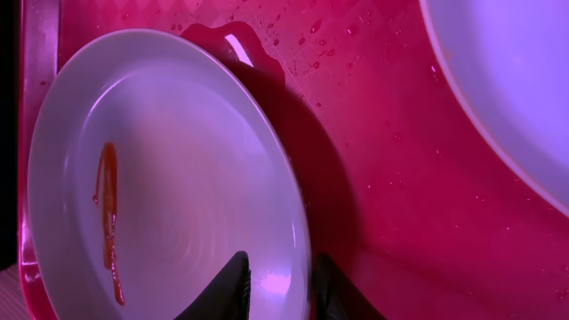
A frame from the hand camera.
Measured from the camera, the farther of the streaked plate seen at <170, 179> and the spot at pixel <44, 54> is the spot at pixel <44, 54>.
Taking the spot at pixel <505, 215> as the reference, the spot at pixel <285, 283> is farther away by 3.2 cm.
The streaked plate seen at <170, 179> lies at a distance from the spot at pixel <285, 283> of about 7.5 cm.
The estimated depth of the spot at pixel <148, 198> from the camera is 15.3 cm.
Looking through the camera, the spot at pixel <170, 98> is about 13.7 cm away.
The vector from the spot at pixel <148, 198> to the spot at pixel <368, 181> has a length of 11.4 cm.
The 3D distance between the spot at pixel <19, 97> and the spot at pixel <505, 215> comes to 26.9 cm.
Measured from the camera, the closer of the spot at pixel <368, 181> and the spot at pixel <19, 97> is the spot at pixel <368, 181>.
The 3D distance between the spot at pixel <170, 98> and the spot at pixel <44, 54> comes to 10.8 cm.
